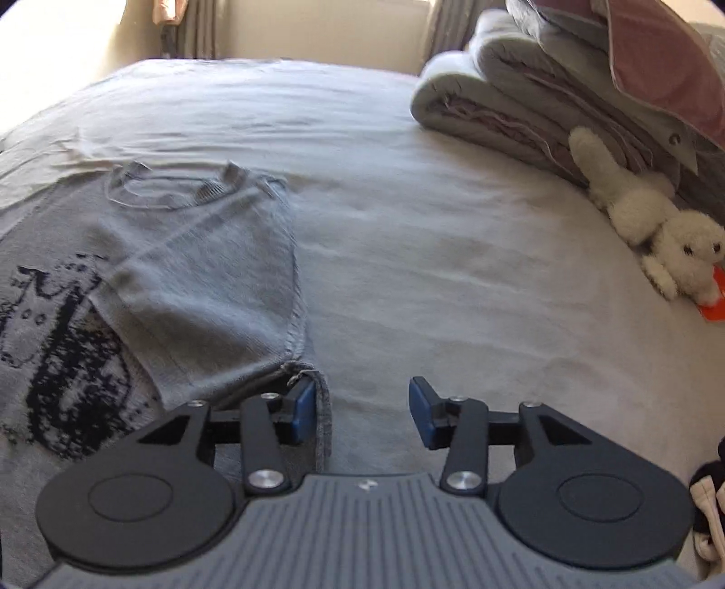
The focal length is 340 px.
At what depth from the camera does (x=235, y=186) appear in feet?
1.001

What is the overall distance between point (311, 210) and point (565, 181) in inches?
18.47

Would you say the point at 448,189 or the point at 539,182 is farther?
the point at 539,182

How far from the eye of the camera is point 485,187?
397 mm

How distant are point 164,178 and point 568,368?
43.7 centimetres

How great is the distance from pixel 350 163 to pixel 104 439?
37.7 centimetres

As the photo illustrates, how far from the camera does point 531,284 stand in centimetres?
27.5

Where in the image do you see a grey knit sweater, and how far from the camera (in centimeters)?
(195, 271), 21.7 centimeters

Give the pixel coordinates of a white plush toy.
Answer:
(652,227)

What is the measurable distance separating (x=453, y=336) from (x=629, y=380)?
0.537ft

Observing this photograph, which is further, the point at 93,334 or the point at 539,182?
the point at 539,182

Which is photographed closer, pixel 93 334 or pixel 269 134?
pixel 93 334

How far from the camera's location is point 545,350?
22.3 centimetres

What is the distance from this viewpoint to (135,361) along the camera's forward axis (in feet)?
0.533

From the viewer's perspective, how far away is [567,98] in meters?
0.425

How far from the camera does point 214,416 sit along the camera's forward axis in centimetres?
8.4

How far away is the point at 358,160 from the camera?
1.314ft

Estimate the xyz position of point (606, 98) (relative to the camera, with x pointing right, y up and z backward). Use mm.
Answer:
(384, 322, -360)

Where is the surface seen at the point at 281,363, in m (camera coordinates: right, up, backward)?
(-0.040, -0.029, -0.155)
